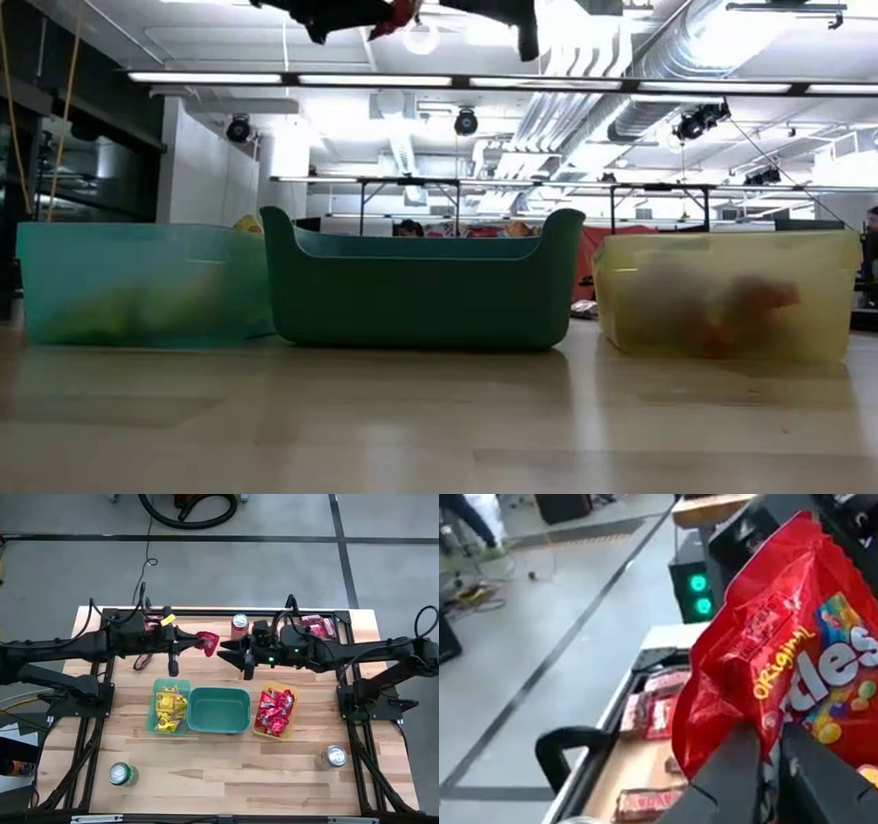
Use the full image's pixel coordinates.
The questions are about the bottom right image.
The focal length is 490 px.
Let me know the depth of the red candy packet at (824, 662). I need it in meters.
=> Approx. 0.111 m
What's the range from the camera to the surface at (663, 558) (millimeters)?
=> Approx. 4008 mm
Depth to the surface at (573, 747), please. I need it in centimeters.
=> Approx. 65.9 cm
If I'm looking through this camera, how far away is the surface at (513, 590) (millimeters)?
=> Approx. 4242 mm
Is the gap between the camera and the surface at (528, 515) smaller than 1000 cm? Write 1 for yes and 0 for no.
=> 1
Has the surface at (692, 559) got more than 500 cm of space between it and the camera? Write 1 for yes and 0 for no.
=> 0
